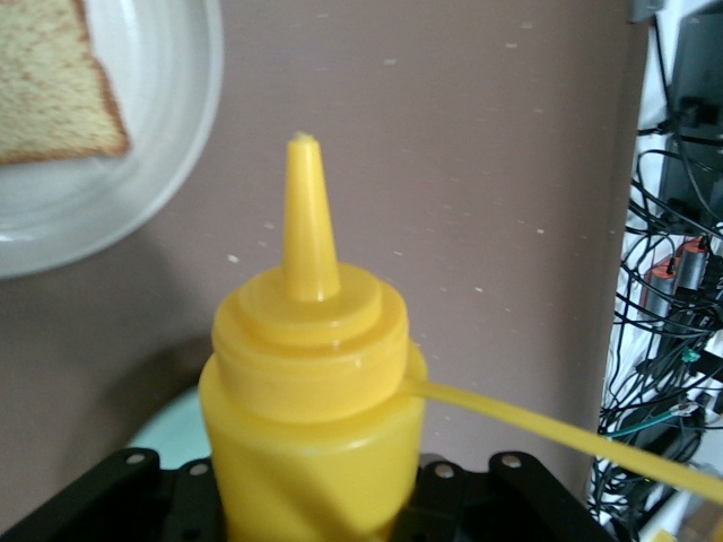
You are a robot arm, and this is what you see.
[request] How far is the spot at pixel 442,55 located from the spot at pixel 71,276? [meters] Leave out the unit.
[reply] 0.26
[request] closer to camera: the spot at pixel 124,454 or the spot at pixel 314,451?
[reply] spot at pixel 314,451
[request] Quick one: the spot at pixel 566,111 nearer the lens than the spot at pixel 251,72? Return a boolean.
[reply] false
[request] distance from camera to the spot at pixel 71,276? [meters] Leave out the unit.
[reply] 0.22
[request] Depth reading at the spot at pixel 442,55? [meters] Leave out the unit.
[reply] 0.29
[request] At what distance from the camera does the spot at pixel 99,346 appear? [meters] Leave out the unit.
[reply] 0.24
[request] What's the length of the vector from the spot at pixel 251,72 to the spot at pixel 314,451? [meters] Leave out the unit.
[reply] 0.21
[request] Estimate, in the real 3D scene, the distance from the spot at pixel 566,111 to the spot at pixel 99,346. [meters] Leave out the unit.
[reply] 0.39
